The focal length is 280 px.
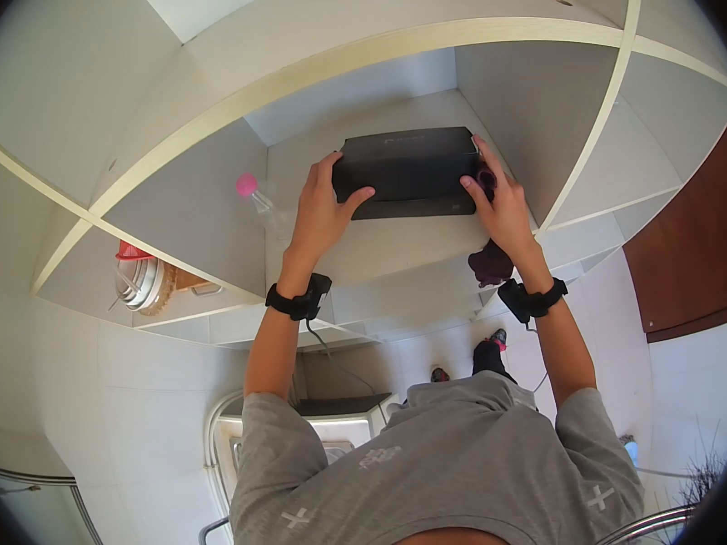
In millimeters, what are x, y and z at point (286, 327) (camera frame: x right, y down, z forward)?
(-103, 75, 362)

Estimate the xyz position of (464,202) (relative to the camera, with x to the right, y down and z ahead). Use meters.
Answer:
(0.150, -0.101, 0.385)

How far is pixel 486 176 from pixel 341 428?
2.363 feet

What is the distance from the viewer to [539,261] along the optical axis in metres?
0.316

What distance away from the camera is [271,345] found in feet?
1.176

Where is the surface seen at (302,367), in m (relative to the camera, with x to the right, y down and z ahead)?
(-0.345, 0.549, 1.512)

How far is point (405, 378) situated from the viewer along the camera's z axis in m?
1.431

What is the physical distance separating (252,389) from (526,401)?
1.784 feet

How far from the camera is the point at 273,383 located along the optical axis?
0.366 m

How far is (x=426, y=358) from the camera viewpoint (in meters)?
1.454

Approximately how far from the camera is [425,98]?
504 millimetres

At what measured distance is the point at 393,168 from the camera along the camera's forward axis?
361mm

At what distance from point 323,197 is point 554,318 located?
0.349m

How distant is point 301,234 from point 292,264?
0.132 feet

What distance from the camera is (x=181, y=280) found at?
0.522 metres

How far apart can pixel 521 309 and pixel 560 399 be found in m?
0.166

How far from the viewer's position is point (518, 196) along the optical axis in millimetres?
309
